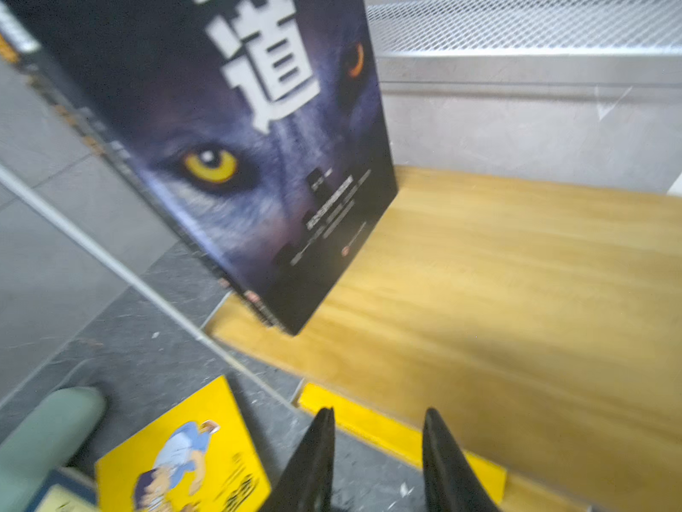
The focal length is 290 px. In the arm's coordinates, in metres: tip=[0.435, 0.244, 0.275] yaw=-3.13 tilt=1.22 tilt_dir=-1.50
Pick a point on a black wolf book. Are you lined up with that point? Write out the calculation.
Black wolf book: at (223, 98)
Where the gripper would land, going straight down: (391, 457)
Offset right in the image ≈ -0.055 m
Offset up in the image ≈ 0.102 m
Image right, in the arm's axes = (cos(yaw), sin(yaw)) = (cos(-3.13), sin(-3.13)) = (-1.000, -0.012)
Image up, in the arm's axes = (-sin(yaw), cos(yaw)) = (0.012, -1.000)
Move = offset right × image right + offset up × image up = -0.055 × (-1.000, -0.012) + 0.102 × (0.012, -1.000) = (0.056, -0.101) m
New position = tip + move = (0.435, 0.244) + (0.056, -0.101) = (0.491, 0.143) m
Distance to move = √(0.056² + (-0.101)²) = 0.115 m
Lined up (within 0.02 m)? 0.115 ≥ 0.02, so no
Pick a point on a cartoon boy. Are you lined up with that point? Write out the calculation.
Cartoon boy: at (181, 457)
Where the gripper would land, going straight down: (391, 457)
Offset right in the image ≈ -0.254 m
Offset up in the image ≈ 0.039 m
Image right, in the arm's axes = (cos(yaw), sin(yaw)) = (cos(-3.13), sin(-3.13)) = (-1.000, -0.012)
Image up, in the arm's axes = (-sin(yaw), cos(yaw)) = (0.012, -1.000)
Move = offset right × image right + offset up × image up = -0.254 × (-1.000, -0.012) + 0.039 × (0.012, -1.000) = (0.254, -0.036) m
New position = tip + move = (0.435, 0.244) + (0.254, -0.036) = (0.689, 0.208) m
Distance to move = √(0.254² + (-0.036)²) = 0.257 m
Lined up (within 0.02 m)? 0.257 ≥ 0.02, so no
